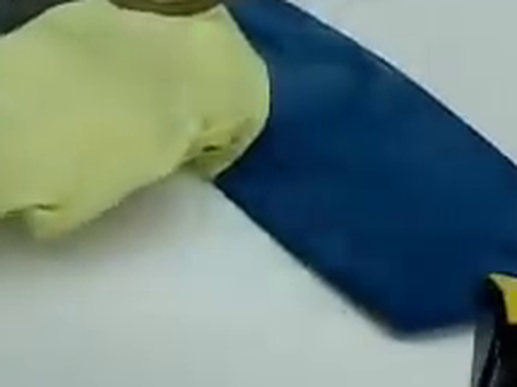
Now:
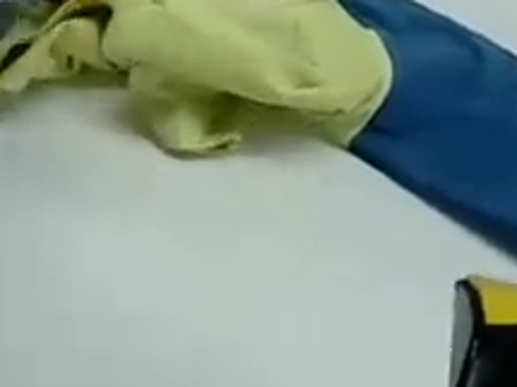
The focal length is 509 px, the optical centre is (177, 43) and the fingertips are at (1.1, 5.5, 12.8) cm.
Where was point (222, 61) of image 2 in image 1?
[104, 88]
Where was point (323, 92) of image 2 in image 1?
[197, 125]
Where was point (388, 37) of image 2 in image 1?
[275, 62]
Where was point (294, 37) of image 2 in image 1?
[179, 61]
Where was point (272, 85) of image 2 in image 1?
[148, 116]
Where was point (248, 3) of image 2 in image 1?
[143, 22]
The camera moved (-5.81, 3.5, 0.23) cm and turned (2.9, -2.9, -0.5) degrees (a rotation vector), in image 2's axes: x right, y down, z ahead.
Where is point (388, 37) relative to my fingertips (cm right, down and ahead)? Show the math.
In image 1: (275, 62)
Lens distortion: too large to triangulate
Estimated depth ≈ 32.4 cm
Right of the camera ≈ 14.3 cm
Down from the camera ≈ -0.4 cm
Offset = (right, down, depth) - fingertips = (14.3, -0.4, 32.4) - (1.1, 5.5, 12.8) = (13.2, -5.9, 19.6) cm
Is that point where the fingertips would close? no
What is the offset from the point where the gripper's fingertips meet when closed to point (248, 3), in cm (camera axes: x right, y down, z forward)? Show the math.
In image 1: (143, 22)
Lens distortion: small
With the camera's turn undone = (143, 22) rotated by (-2.9, 2.9, 0.5) degrees = (169, 48)
Shift in x = 169 - 248 = -79 px
Pixels from centre = 169 - 177 = -8 px
Depth = (focal length * move right - pixels from centre * move ahead) / shift = (509 * (-5.81) - (-8) * 0.23) / (-79) = (-2957.29 - (-1.84)) / (-79) = -2955.45 / (-79) = 37.4 cm
Right of the camera = (x - centre x) * depth / focal length = (248 - 177) * 37.4 / 509 = 5.2 cm
Down from the camera = (y - centre y) * depth / focal length = (3 - 43) * 37.4 / 509 = -2.9 cm
Offset = (right, down, depth) - fingertips = (5.2, -2.9, 37.4) - (1.1, 5.5, 12.8) = (4.1, -8.4, 24.6) cm
Is that point where the fingertips would close? no
